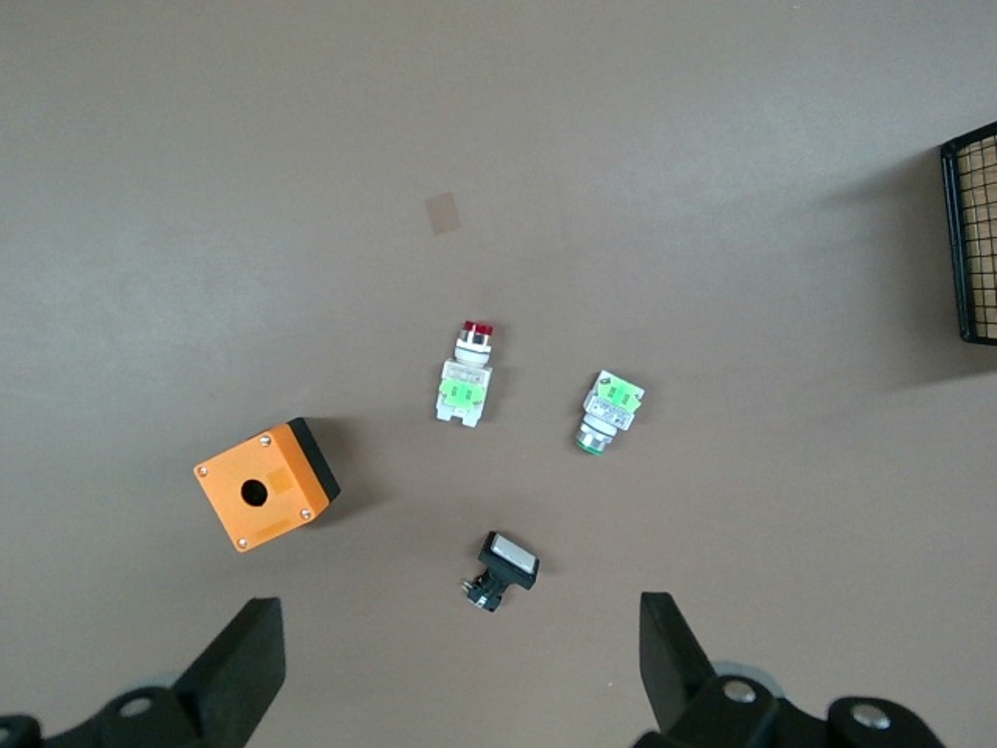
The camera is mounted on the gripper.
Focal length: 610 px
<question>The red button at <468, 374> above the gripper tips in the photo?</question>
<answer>Yes.</answer>
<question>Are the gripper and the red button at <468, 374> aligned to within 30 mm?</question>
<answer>no</answer>
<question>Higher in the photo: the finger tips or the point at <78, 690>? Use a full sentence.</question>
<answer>In the photo, the finger tips appear higher than the point at <78, 690>.</answer>
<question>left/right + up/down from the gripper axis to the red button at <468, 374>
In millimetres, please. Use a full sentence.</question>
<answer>It's 18 mm to the left and 39 mm up in the gripper's frame.</answer>
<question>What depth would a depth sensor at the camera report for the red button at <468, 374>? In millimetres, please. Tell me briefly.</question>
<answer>The camera is 477 mm from the red button at <468, 374>.</answer>
